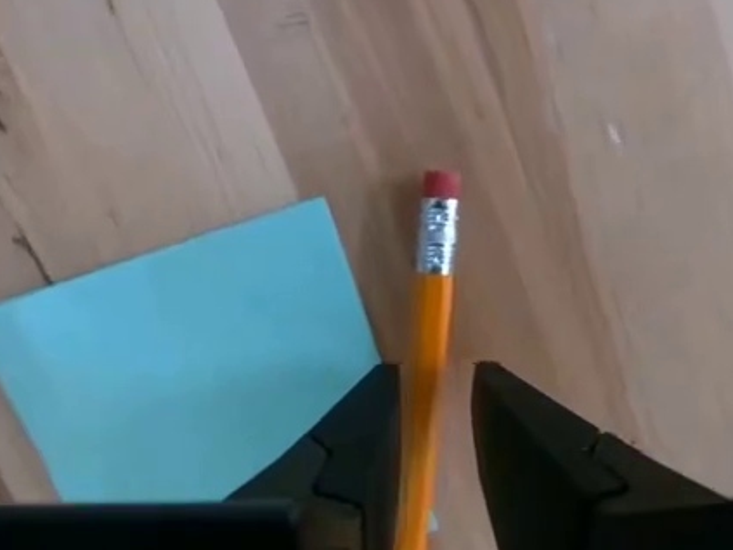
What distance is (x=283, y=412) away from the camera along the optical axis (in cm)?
12.2

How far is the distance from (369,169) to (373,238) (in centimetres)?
1.4

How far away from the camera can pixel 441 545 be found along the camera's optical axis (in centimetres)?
12.5

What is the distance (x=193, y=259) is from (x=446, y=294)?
2.07 inches

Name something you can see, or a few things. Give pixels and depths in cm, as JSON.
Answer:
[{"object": "thin orange pencil", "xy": [427, 347], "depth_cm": 11.1}]

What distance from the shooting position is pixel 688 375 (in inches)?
4.57

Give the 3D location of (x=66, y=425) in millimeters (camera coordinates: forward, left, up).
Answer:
(125, 66, -33)

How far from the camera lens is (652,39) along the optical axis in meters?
0.106

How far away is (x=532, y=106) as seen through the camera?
4.31 inches

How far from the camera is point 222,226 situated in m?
0.117

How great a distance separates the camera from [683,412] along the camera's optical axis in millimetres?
117

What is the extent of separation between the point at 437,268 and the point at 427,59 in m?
0.040

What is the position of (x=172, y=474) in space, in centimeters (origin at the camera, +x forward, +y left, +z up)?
(12.6, 4.3, -4.5)

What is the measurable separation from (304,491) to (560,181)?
8.1 cm

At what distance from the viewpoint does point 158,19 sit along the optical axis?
0.111m
